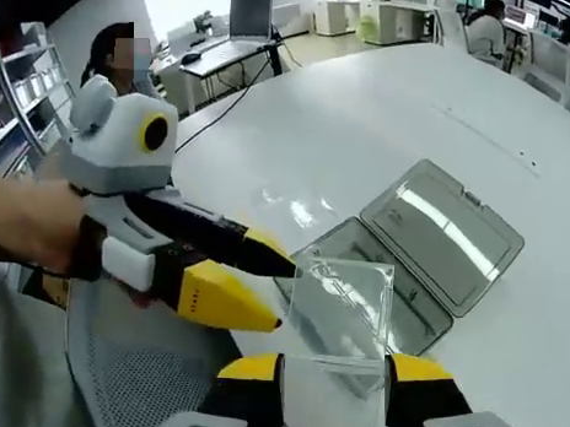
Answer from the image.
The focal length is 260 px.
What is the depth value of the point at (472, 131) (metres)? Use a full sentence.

The point at (472, 131) is at a depth of 0.421 meters.

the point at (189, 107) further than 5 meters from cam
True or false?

False

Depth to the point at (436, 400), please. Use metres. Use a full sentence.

The distance from the camera to the point at (436, 400) is 0.053 meters.

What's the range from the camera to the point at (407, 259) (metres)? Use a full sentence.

The point at (407, 259) sits 0.253 meters from the camera.

